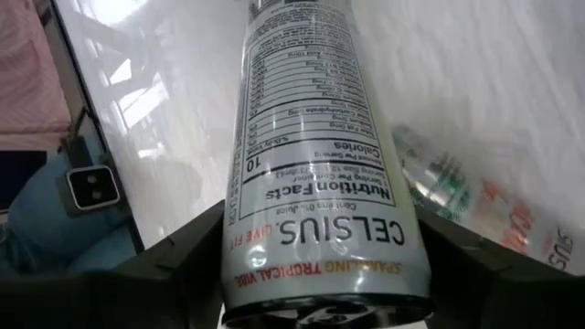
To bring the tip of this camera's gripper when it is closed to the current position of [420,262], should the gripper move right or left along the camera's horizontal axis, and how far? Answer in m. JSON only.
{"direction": "right", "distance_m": 0.019}

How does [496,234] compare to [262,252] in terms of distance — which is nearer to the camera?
[262,252]

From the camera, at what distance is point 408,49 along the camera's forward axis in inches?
7.79

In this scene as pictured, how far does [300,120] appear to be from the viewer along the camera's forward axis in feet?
0.251

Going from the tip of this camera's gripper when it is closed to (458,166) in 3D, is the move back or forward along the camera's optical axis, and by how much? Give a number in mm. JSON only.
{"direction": "forward", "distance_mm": 82}

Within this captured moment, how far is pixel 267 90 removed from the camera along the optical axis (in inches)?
3.40

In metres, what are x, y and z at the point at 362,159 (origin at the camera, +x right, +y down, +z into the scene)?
(0.017, -0.001, 0.073)

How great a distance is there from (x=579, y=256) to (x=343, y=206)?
18.4 centimetres

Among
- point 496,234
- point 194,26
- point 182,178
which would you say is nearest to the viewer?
point 496,234

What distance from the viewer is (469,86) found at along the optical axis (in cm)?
18.4

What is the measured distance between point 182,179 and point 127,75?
138 mm

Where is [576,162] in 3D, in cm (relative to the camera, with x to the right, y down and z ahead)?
(15.9, -0.2, 16.4)

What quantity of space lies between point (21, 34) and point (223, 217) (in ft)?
6.676

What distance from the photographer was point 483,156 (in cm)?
18.5

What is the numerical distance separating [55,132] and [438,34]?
71.57 inches

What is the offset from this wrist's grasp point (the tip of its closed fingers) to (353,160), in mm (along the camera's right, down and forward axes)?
(4, -20, -37)

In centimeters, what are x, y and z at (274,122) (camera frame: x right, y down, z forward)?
(-0.5, -1.1, 7.9)

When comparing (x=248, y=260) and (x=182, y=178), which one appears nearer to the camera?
(x=248, y=260)

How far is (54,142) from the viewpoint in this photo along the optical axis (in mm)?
1481

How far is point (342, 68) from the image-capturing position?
8.9 cm

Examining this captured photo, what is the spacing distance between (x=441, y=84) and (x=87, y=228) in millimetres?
540

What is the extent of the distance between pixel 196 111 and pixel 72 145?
13.7cm

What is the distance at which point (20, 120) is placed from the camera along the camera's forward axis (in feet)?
4.574

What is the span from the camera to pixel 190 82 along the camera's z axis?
29.1 centimetres

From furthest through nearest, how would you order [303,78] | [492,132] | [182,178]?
1. [182,178]
2. [492,132]
3. [303,78]

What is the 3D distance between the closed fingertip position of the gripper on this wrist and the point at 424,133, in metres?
0.126
